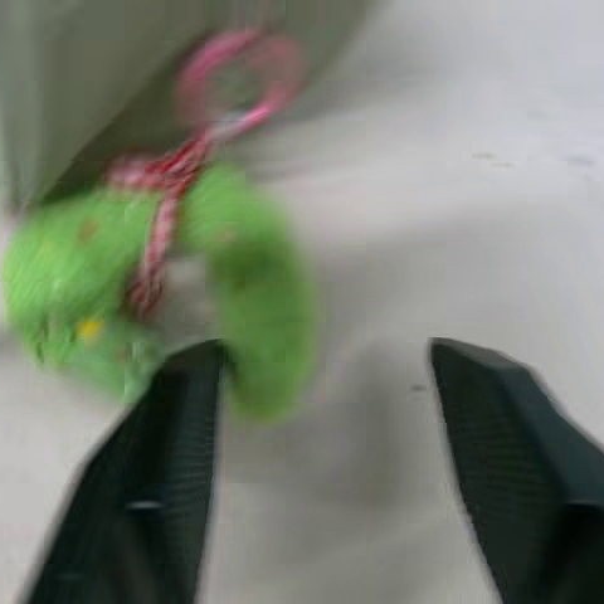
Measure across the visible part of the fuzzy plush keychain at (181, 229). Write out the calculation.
Actual span: about 5.9 cm
Endpoints: (11, 242), (287, 222)
Apparent span = sqrt((287 - 11)^2 + (242 - 222)^2) = 277 px
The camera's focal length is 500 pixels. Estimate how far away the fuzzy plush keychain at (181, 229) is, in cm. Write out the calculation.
Depth = focal length * actual span / apparent span = 500 * 5.9 / 277 = 10.6 cm
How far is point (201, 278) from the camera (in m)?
0.12
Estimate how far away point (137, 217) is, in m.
0.11
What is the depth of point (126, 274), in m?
0.10
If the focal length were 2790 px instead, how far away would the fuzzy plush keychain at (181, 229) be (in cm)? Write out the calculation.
Depth = focal length * actual span / apparent span = 2790 * 5.9 / 277 = 59.4 cm
